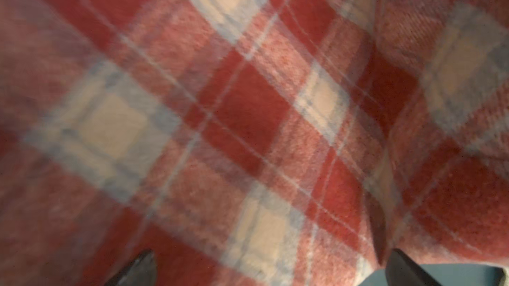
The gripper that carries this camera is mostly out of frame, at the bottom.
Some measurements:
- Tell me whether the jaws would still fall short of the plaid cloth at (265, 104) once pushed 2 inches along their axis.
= yes
